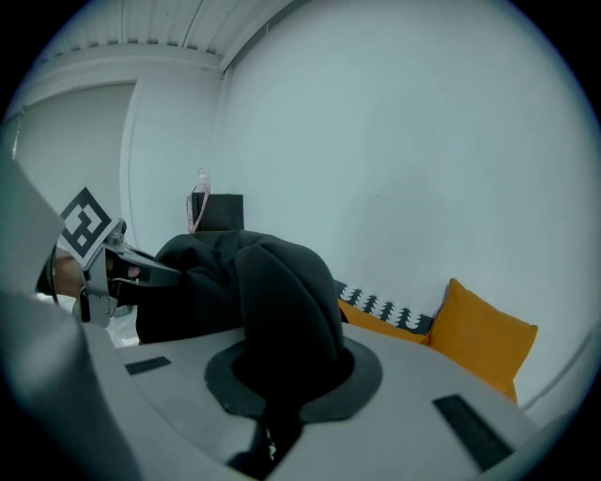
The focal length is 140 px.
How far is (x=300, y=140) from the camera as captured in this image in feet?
1.988

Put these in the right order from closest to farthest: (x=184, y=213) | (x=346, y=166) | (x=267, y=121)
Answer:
(x=346, y=166)
(x=267, y=121)
(x=184, y=213)

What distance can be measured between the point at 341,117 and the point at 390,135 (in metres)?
0.220

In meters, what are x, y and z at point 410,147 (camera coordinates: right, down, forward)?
(0.351, -0.306, 0.328)

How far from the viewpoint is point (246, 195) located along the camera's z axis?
1018 millimetres

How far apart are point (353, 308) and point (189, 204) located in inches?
47.38

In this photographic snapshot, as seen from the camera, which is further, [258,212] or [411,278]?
[258,212]

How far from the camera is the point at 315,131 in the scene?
1.773 ft

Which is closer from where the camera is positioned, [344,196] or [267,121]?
[344,196]

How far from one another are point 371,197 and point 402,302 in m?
0.391

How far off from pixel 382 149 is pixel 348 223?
0.958 feet

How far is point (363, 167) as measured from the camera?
0.450 metres

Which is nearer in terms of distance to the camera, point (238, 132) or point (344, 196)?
point (344, 196)

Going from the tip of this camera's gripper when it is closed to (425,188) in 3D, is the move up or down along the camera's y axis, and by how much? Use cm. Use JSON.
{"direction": "up", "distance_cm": 22.4}

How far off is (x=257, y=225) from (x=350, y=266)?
69.1cm

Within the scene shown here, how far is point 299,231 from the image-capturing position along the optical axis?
71.6 centimetres

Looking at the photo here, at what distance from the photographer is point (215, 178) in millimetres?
1354

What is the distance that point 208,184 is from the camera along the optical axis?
90.0 centimetres

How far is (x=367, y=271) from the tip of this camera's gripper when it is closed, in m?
0.484

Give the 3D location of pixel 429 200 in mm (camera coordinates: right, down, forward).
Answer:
(392, -134, 330)

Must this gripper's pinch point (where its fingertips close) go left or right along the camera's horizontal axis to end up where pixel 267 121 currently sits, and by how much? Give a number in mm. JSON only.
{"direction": "left", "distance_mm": 203}

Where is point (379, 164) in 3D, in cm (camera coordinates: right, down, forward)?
(27.4, -27.3, 41.0)

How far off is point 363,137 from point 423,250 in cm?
44.2

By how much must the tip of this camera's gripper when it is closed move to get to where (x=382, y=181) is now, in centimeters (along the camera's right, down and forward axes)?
(28.8, -26.6, 31.1)

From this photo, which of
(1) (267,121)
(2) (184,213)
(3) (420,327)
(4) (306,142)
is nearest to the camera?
(3) (420,327)

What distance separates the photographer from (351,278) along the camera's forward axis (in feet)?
1.833

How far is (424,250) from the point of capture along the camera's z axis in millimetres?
363
